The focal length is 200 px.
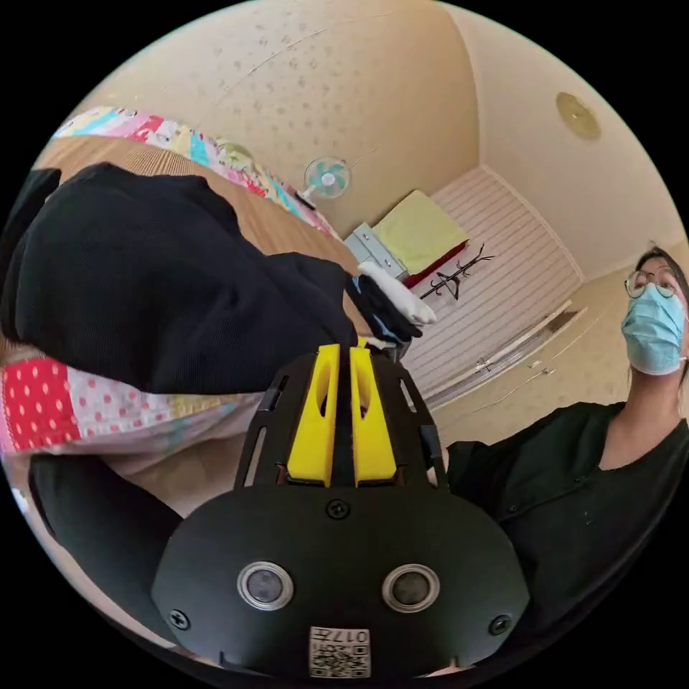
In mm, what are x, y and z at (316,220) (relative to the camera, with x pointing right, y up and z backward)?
(-271, 1211, -1643)

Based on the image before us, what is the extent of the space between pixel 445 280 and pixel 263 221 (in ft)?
8.95

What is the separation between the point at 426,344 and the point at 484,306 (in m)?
1.14

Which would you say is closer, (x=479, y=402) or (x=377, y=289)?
(x=377, y=289)

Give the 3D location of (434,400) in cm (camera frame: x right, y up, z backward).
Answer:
(108.7, -59.5, -231.7)

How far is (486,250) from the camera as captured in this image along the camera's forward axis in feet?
8.46

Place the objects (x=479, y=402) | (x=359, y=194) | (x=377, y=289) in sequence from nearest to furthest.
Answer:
(x=377, y=289) < (x=479, y=402) < (x=359, y=194)

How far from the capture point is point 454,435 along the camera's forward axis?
1327mm

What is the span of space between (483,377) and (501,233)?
252.2 cm

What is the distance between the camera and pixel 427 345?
318.9cm

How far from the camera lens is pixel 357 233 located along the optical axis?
9.541ft

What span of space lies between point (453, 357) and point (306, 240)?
2.86 metres

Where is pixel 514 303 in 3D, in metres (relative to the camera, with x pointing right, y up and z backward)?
(2.650, 0.747, -2.475)

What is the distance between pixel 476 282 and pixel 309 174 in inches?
109.52

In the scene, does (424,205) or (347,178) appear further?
(424,205)

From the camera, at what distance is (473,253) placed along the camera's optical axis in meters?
2.68

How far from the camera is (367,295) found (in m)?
1.03

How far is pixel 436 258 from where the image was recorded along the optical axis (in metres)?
2.62

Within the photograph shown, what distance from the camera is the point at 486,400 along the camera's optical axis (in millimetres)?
1480

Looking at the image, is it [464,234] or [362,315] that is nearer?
[362,315]

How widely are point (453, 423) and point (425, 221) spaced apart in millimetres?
2830

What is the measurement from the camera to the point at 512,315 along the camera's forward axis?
250.9 cm

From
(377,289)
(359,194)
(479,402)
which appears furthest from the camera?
(359,194)
